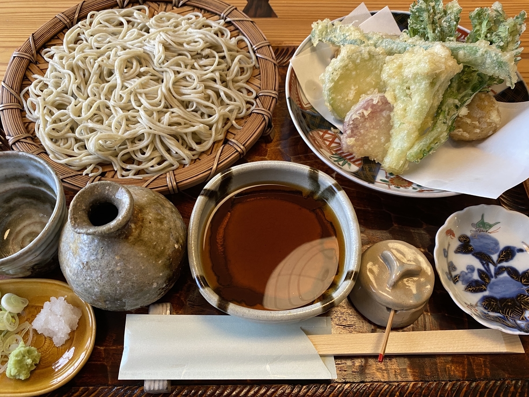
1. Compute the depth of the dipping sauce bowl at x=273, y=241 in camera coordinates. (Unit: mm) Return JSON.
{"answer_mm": 246}
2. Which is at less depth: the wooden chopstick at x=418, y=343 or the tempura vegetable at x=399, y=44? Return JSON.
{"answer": "wooden chopstick"}
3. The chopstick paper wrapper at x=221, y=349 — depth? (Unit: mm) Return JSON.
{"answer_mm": 231}
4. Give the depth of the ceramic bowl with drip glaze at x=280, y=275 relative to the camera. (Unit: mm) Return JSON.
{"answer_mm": 237}
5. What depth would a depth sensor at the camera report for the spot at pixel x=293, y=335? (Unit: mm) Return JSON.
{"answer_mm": 235}
